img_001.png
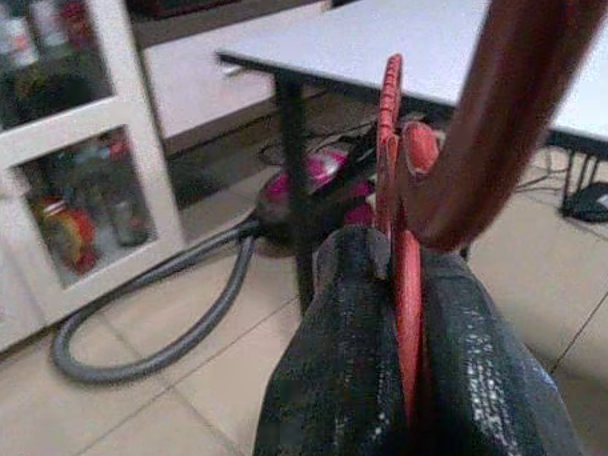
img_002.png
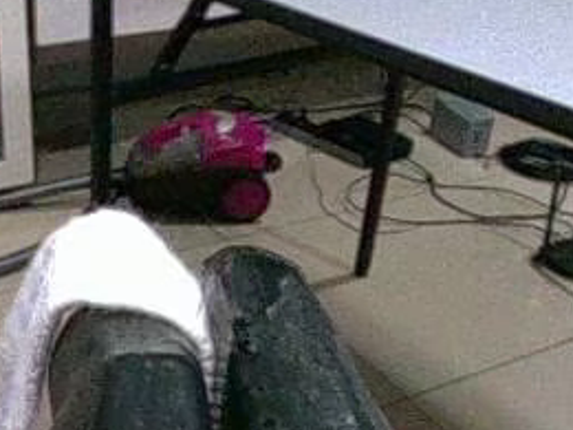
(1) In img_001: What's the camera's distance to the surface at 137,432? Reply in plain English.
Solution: About 38.1 inches from the camera.
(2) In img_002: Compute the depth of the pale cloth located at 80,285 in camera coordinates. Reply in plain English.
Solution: It's about 3.4 inches away.
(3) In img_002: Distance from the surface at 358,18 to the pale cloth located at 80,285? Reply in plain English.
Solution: About 27.4 inches.
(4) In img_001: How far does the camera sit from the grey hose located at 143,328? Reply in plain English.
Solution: I'd estimate 45.4 inches.
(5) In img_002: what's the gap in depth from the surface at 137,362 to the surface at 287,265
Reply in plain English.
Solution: 0.9 inches behind.
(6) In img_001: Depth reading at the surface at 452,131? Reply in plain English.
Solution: Depth: 2.3 inches.
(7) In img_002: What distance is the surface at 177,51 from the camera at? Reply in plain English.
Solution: Its depth is about 45.5 inches.
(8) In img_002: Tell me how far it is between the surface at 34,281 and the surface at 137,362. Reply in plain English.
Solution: Just about 1.2 inches.
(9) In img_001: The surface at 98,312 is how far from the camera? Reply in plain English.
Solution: Looks like 47.1 inches.
